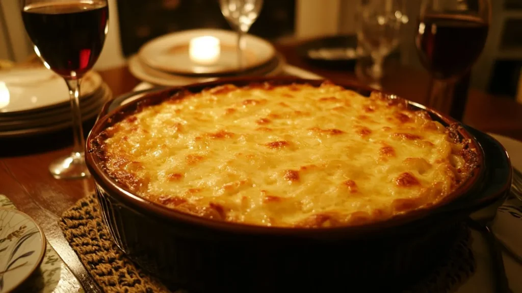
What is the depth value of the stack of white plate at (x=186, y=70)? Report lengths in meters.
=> approx. 0.946 metres
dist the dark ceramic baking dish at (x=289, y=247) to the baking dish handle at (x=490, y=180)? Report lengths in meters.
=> approx. 0.181 metres
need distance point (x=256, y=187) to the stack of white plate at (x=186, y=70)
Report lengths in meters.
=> approx. 0.403 metres
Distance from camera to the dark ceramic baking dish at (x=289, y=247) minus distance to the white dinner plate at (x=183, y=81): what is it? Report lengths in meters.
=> approx. -0.442 metres
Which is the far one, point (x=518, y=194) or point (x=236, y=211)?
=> point (x=518, y=194)
